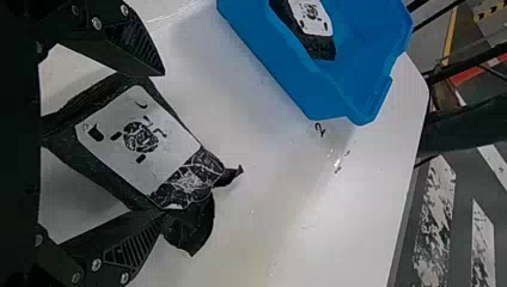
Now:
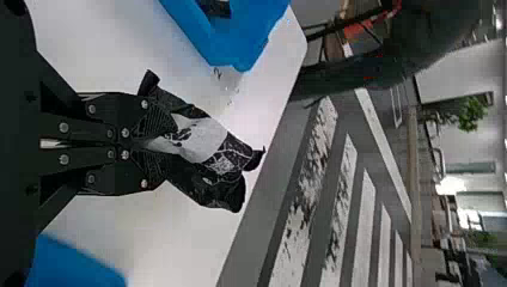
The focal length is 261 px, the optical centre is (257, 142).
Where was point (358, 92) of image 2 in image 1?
[481, 148]
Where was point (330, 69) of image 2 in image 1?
[447, 120]
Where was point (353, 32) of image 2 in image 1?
[463, 79]
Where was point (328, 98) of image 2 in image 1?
[440, 157]
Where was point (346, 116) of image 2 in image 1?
[467, 177]
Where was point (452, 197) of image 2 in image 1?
out of view
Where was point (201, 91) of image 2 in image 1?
[300, 155]
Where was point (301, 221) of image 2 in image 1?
out of view
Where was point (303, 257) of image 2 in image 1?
out of view
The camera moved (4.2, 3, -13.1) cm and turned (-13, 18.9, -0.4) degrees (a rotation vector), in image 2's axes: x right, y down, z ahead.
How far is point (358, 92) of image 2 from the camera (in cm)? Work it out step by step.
In image 1: (481, 148)
Lens distortion: small
Without the rotation = (481, 148) rotated by (13, -18.9, 0.4) degrees = (364, 93)
Shift in x = 364 − 358 = 6 px, too small to triangulate
Estimated depth ≈ 388.9 cm
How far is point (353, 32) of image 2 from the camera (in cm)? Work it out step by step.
In image 1: (463, 79)
Lens distortion: small
Without the rotation = (463, 79) rotated by (13, -18.9, 0.4) degrees = (359, 30)
Shift in x = 359 − 353 = 6 px, too small to triangulate
Estimated depth ≈ 382.5 cm
